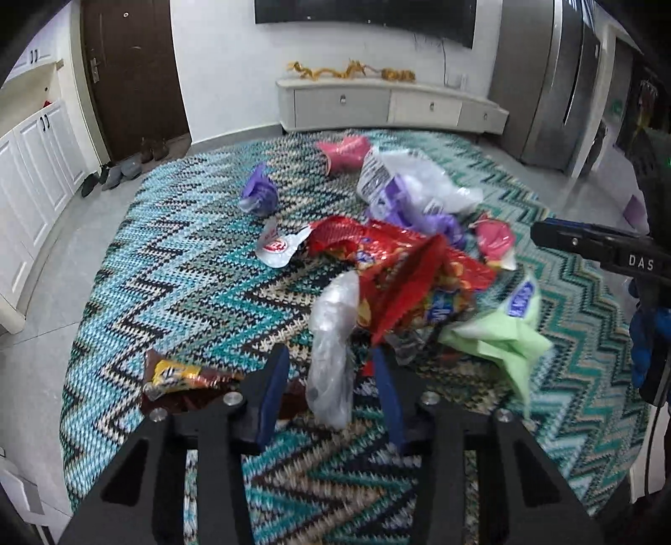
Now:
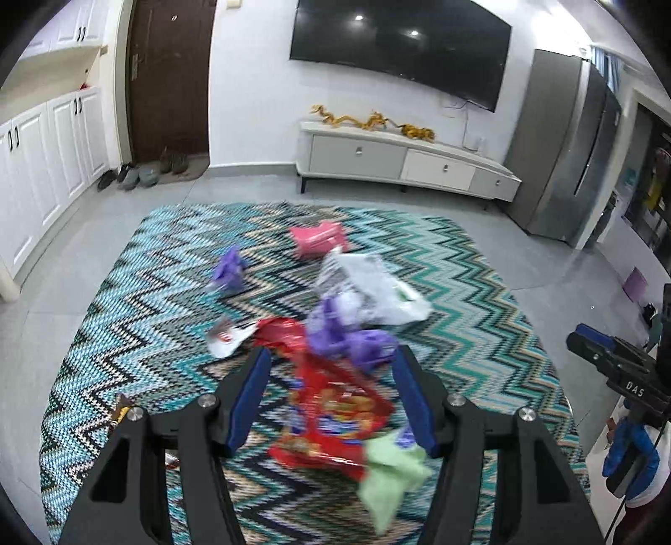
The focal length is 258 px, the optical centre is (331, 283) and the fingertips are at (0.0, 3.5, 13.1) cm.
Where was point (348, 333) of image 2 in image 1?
[418, 215]
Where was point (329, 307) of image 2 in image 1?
[395, 187]
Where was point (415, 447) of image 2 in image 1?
[530, 314]
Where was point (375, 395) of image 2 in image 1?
[468, 261]
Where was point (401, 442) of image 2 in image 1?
[517, 306]
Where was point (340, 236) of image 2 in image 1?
[366, 147]
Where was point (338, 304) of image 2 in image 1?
[403, 184]
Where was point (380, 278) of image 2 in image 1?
[427, 168]
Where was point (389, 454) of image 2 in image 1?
[506, 326]
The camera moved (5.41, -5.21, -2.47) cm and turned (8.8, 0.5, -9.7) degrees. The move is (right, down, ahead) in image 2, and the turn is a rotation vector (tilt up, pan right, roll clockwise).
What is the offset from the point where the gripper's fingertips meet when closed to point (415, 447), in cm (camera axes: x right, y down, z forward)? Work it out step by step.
In image 1: (530, 314)
Lens distortion: too large to triangulate
Depth by eye ≈ 14.0 cm
Right of the camera ≈ 5.6 cm
Down from the camera ≈ 11.0 cm
Offset = (right, down, depth) - fingertips = (5.6, 11.0, 14.0) - (0.0, 3.5, 13.1) = (5.6, 7.5, 0.9) cm
If I closed now, would that point be between the fingertips? no
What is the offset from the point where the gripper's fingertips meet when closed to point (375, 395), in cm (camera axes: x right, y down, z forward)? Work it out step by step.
In image 1: (468, 261)
Lens distortion: too large to triangulate
Depth by eye ≈ 17.1 cm
Right of the camera ≈ 3.1 cm
Down from the camera ≈ 8.1 cm
Offset = (right, down, depth) - fingertips = (3.1, 8.1, 17.1) - (0.0, 3.5, 13.1) = (3.1, 4.6, 4.0) cm
If I closed now, would that point be between the fingertips? no
